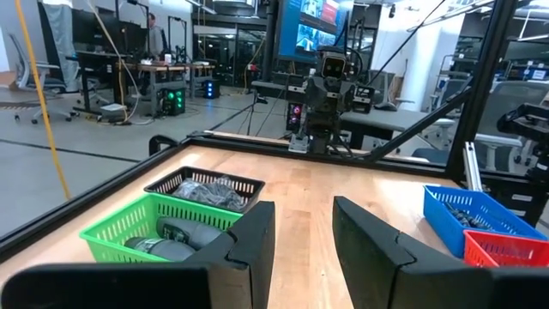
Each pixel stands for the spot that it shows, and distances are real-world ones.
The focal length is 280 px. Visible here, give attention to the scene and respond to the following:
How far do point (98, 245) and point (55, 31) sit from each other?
465.8 cm

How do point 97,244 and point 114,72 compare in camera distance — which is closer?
point 97,244

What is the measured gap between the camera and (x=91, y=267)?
0.117 ft

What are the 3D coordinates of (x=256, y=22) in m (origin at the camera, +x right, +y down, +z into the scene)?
(-0.342, -2.217, 4.557)

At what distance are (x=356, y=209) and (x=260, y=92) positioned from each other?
1.368 meters

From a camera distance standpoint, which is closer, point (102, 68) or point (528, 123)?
point (528, 123)

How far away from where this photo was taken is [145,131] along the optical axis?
340.6 cm

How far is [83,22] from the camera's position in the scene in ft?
11.339

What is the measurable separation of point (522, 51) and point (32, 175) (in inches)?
252.98

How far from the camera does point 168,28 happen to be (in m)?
4.306

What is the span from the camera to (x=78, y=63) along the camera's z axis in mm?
3779

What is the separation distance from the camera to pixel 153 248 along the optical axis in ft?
0.987

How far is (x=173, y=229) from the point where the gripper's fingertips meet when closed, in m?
0.275

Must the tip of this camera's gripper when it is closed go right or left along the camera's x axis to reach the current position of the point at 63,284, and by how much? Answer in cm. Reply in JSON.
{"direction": "left", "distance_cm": 3.8}

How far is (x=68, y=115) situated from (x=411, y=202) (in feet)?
14.477

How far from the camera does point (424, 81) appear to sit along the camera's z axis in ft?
14.628

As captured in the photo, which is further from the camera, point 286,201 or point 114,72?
point 114,72

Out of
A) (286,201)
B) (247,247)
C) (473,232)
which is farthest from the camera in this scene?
(286,201)

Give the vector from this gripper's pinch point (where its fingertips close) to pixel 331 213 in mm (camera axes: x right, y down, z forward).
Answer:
(87, 80, 384)

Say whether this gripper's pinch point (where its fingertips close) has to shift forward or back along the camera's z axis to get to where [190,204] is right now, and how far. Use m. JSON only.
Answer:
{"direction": "forward", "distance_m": 0.256}

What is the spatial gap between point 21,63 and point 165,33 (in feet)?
6.906

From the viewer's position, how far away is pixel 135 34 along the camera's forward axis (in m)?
3.643

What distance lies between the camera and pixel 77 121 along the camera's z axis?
11.880ft

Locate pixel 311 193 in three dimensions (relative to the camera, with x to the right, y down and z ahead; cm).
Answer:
(7.0, 7.2, 55.9)

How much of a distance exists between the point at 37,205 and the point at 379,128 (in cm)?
213.2

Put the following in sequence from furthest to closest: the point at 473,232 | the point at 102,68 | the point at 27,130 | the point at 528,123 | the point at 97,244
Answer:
the point at 102,68 → the point at 27,130 → the point at 528,123 → the point at 473,232 → the point at 97,244

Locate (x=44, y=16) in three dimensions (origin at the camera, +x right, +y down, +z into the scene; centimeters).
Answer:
(-309.2, -187.0, 365.9)
